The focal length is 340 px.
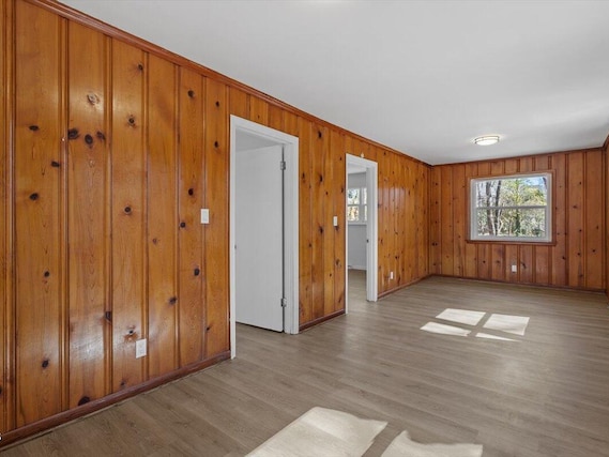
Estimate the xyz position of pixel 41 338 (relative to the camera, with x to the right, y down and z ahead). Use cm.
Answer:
(-145, 61, 187)

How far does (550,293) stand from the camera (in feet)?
17.9

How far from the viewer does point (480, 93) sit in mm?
3133

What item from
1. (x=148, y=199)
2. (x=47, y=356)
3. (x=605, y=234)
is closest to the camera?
(x=47, y=356)

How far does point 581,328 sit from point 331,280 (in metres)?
2.80

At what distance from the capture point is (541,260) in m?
5.95

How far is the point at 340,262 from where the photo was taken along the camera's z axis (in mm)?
4336

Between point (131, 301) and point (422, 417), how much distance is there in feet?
6.55

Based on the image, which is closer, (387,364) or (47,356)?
(47,356)

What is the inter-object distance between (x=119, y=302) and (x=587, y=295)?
642 cm

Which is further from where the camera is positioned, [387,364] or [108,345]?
[387,364]

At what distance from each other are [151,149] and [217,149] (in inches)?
22.4

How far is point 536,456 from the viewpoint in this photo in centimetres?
169

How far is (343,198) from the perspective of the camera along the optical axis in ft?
14.2

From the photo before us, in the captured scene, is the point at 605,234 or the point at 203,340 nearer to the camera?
the point at 203,340

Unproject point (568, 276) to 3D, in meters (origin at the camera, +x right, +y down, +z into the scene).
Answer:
(4.52, 0.82, 5.73)

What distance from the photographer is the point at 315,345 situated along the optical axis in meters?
3.26

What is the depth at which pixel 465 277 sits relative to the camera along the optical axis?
672 cm

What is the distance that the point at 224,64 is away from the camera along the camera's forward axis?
8.54 feet

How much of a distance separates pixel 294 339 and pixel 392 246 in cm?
280

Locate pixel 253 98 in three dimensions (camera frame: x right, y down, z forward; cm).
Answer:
(-47, -119, 310)

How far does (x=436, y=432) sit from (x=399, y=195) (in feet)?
14.4

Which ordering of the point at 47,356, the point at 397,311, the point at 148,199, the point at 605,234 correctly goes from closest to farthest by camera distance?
1. the point at 47,356
2. the point at 148,199
3. the point at 397,311
4. the point at 605,234
